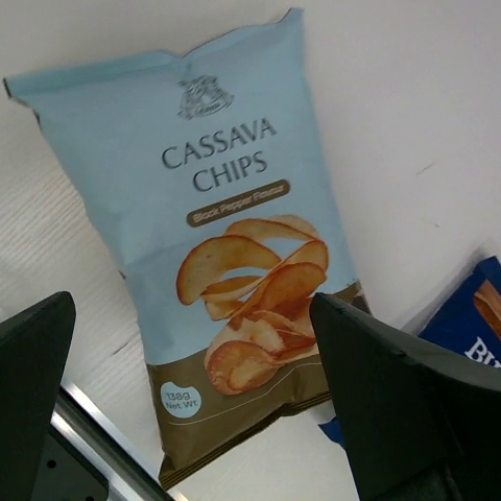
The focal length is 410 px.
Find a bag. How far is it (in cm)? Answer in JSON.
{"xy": [190, 153], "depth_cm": 21.5}
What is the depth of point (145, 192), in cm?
21.4
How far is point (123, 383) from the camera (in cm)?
30.1
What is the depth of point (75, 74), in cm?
22.4
